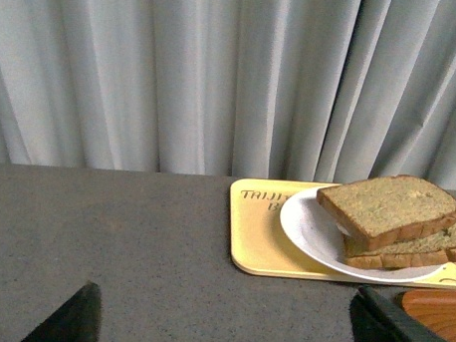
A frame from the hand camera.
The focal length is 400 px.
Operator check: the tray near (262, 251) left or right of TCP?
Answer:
right
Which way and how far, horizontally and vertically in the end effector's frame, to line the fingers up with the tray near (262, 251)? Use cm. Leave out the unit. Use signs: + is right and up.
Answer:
[8.8, -23.1]
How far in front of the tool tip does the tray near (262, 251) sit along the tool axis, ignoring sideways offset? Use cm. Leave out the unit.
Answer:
34.3
